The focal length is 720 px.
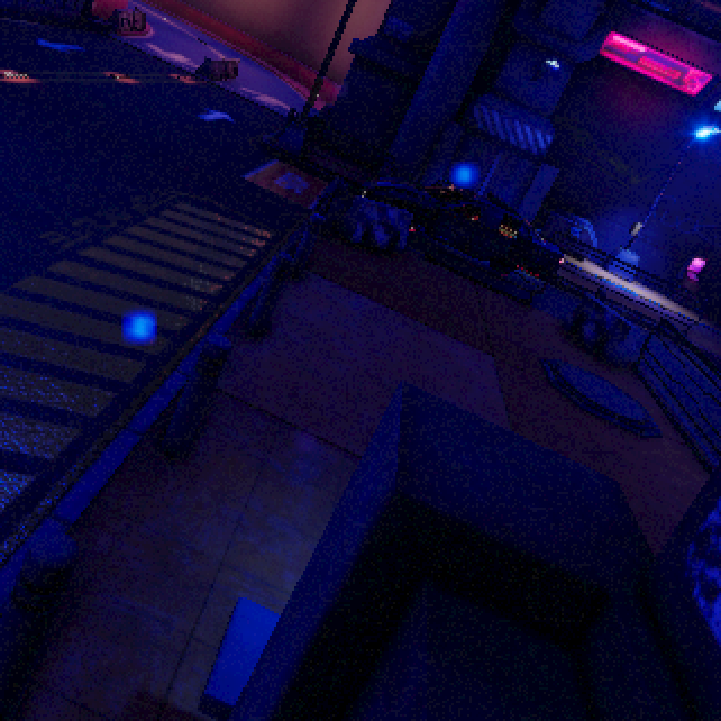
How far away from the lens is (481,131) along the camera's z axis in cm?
2370

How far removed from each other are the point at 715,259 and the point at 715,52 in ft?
25.5

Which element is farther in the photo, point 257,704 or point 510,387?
point 510,387

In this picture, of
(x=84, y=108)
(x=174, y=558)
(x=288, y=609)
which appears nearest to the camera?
(x=288, y=609)

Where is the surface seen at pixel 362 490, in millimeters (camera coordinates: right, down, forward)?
(1, 345, 2105)

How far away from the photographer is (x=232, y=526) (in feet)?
18.7

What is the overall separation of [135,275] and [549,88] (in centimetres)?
1862

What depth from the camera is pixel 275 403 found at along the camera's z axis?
759 centimetres

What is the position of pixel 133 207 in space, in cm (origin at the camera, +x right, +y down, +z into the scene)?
(-375, -255, 1143)

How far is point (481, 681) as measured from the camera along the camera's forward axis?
1571 millimetres

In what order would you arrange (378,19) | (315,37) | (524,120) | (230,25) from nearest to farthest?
1. (524,120)
2. (378,19)
3. (315,37)
4. (230,25)

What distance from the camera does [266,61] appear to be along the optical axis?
174 feet

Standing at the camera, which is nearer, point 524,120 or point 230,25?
point 524,120

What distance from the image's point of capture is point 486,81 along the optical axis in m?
25.1

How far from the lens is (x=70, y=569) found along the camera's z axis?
3.31 m

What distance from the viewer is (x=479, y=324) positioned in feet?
44.3

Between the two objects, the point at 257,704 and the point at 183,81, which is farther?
the point at 183,81

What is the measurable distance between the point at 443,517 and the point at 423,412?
0.47 metres

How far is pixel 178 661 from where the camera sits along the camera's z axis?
177 inches

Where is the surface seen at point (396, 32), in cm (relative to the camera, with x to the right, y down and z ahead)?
(131, -1201, 2468)

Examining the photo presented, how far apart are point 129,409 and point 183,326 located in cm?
207

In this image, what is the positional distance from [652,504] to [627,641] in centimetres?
873

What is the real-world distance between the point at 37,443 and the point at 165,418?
3.61ft
